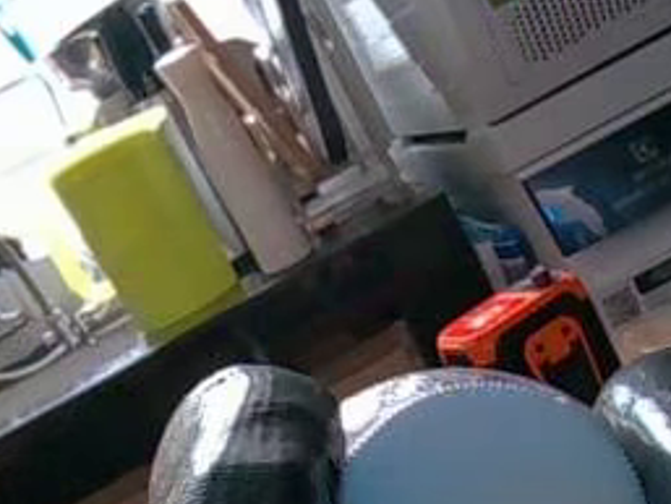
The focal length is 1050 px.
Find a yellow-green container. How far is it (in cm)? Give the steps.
Position in the image: (124, 186)
Edge pixels: (94, 254), (199, 201)
Apparent size = √((199 - 94)² + (254 - 201)²) = 118 px
True size ≈ 12.1 cm
Depth = focal length × true size / apparent size = 1050 × 12.1 / 118 = 107.7 cm
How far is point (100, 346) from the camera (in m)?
1.26
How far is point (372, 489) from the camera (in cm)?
8.8
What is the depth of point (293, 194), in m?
1.06
